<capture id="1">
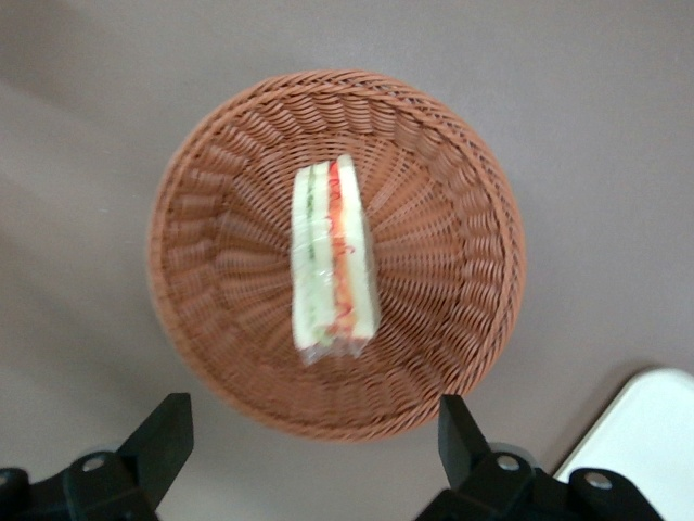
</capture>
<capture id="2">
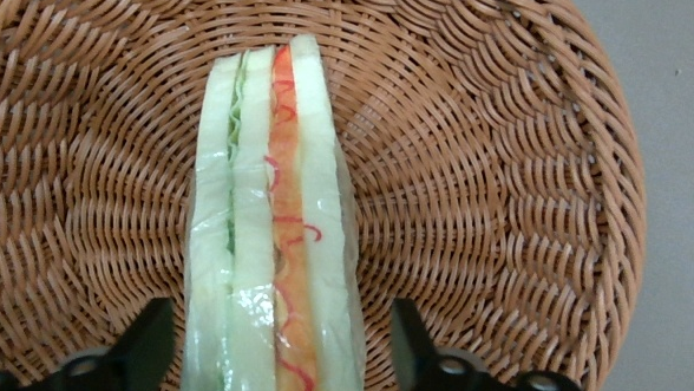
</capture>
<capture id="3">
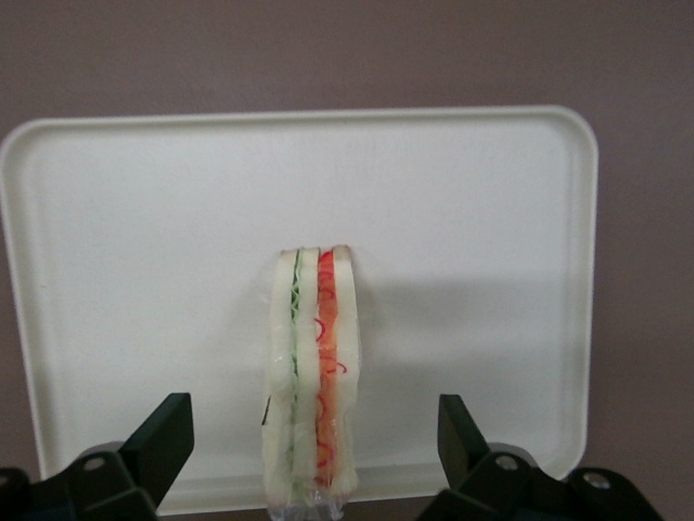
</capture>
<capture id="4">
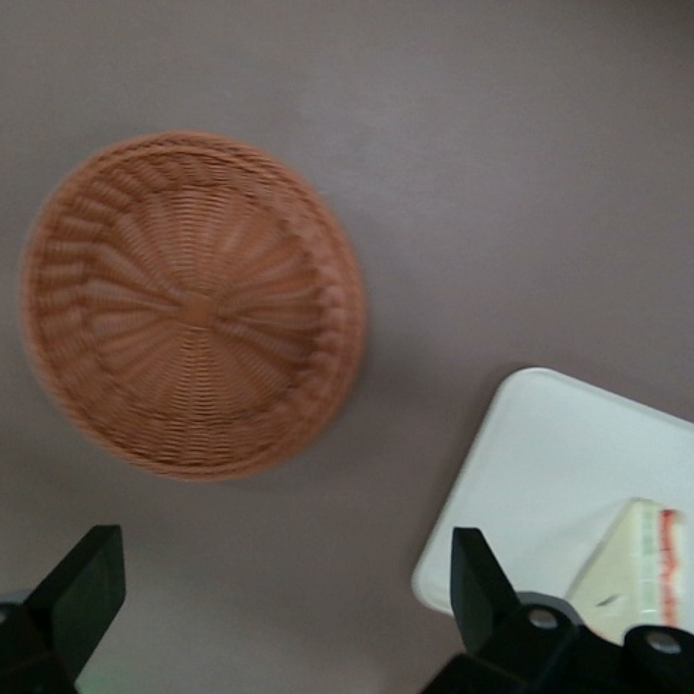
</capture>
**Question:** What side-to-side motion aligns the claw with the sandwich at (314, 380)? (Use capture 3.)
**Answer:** 7 millimetres left

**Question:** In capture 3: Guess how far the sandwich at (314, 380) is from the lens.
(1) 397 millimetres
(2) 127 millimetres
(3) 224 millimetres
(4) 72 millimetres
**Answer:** 3

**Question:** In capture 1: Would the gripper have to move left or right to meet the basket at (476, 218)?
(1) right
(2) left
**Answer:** 1

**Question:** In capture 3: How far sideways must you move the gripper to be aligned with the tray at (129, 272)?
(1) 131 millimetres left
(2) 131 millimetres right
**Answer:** 1

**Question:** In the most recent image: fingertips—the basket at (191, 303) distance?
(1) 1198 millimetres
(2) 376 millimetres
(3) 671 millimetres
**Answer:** 2

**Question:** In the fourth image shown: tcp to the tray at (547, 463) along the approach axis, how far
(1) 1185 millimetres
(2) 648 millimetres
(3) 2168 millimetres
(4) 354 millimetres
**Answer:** 4

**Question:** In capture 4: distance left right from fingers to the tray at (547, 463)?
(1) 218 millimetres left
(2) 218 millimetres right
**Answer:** 2

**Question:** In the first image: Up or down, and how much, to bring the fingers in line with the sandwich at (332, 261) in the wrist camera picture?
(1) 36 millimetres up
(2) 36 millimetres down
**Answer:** 1

